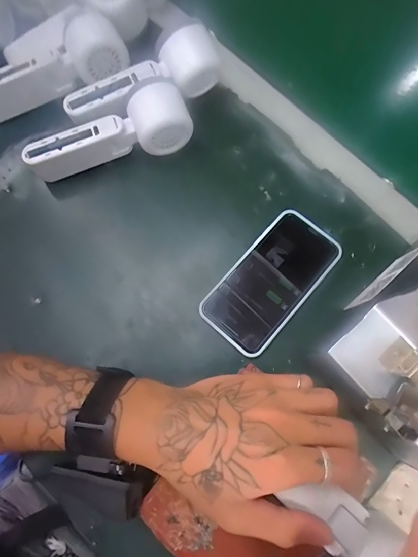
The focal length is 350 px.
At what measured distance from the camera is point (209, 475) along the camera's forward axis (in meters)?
0.23

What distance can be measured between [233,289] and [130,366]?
0.397 ft

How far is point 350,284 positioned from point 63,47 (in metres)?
0.38

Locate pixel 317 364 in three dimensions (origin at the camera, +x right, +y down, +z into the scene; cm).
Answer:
(9.4, 7.4, 30.3)

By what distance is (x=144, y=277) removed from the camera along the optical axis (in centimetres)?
35.6

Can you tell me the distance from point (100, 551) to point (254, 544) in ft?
0.43

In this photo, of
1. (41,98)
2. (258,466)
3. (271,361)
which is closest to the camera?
(258,466)

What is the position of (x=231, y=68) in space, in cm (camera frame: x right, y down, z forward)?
(2.4, -22.8, 38.2)

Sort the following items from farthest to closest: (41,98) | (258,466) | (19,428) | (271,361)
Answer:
(41,98) > (271,361) > (19,428) > (258,466)

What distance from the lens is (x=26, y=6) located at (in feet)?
1.28

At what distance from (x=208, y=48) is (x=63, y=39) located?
15.0 centimetres

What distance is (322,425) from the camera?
236 millimetres

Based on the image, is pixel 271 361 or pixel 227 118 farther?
pixel 227 118

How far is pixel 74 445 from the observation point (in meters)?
0.25

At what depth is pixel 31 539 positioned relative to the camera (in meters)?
0.38

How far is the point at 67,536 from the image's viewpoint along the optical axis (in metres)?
0.39

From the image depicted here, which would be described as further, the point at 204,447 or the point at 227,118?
the point at 227,118

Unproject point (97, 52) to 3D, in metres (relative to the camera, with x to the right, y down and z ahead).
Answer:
(-0.112, -0.227, 0.354)

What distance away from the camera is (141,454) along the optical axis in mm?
241

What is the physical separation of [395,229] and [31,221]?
37.7 cm

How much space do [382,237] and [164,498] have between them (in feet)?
1.02

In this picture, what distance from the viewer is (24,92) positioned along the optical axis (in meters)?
0.35

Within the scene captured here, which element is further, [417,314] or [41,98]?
[41,98]
